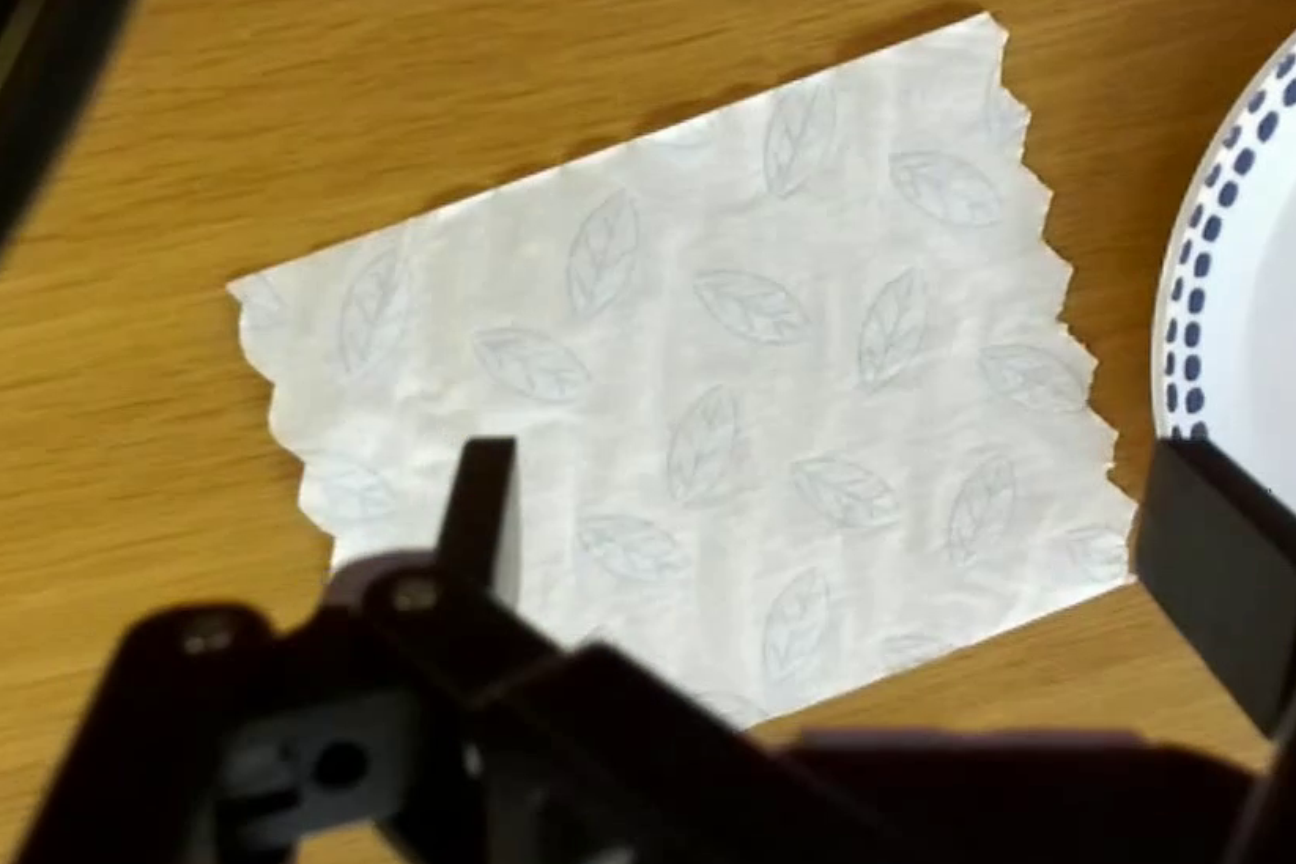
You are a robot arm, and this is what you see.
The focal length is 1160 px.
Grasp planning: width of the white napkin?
Maybe 9.6 in.
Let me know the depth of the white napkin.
Maybe 14.2 in.
